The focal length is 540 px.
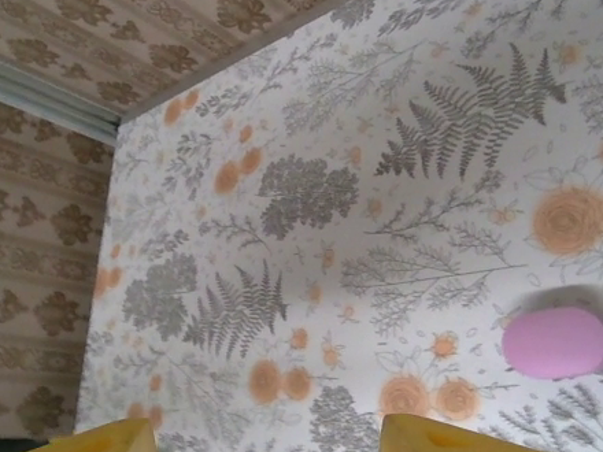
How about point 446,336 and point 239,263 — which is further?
point 239,263

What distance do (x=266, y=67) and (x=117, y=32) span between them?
0.724 feet

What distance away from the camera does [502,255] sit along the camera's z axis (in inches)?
15.23

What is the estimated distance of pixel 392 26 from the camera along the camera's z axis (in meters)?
0.51

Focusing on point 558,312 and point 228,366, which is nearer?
point 558,312

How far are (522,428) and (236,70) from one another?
19.67 inches

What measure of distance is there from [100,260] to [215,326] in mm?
294

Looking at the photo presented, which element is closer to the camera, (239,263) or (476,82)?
(476,82)

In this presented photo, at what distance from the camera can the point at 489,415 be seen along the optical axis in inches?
14.33

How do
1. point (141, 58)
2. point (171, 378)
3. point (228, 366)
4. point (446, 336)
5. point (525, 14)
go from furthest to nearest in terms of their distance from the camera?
point (141, 58)
point (171, 378)
point (228, 366)
point (525, 14)
point (446, 336)

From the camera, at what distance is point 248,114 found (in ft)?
2.04

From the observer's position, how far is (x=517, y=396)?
35.6cm

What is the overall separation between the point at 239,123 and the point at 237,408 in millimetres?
321

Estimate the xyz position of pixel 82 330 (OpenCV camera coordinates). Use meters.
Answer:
(-0.343, 0.164, 0.812)

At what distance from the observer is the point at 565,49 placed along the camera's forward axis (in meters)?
0.40

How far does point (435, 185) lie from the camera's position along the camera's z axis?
1.434 ft

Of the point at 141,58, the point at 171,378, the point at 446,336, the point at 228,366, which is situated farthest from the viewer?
the point at 141,58

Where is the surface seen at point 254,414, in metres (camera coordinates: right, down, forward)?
(-0.045, 0.178, 0.499)

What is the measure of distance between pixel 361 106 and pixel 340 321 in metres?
0.20

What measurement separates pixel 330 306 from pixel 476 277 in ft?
0.43

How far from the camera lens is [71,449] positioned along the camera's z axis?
74mm

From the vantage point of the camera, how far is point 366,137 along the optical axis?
19.55 inches

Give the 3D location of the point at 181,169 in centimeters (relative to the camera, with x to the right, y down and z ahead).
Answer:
(-15.6, -7.4, 68.6)
